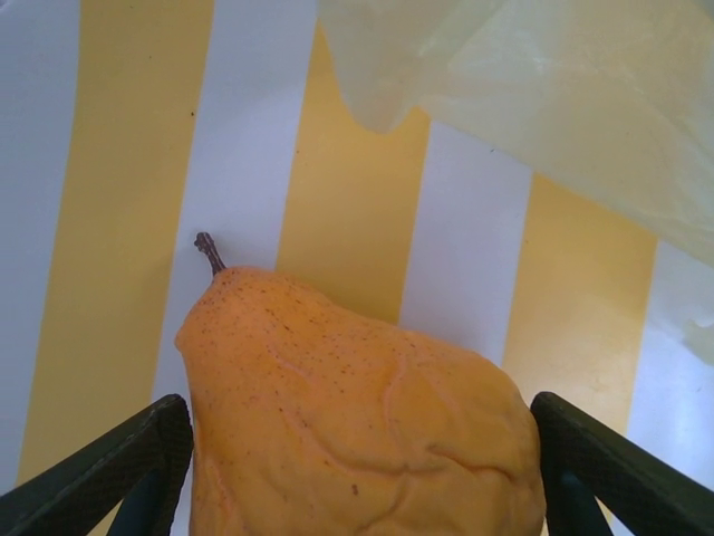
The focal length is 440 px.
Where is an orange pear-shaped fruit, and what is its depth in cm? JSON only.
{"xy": [357, 412], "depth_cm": 7.2}
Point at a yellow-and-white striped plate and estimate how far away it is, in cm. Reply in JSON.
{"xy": [134, 168], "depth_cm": 11.9}
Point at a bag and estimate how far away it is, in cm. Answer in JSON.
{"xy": [536, 101], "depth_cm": 11.3}
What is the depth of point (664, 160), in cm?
10.9
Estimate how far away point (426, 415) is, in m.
0.07
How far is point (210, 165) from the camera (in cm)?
11.8
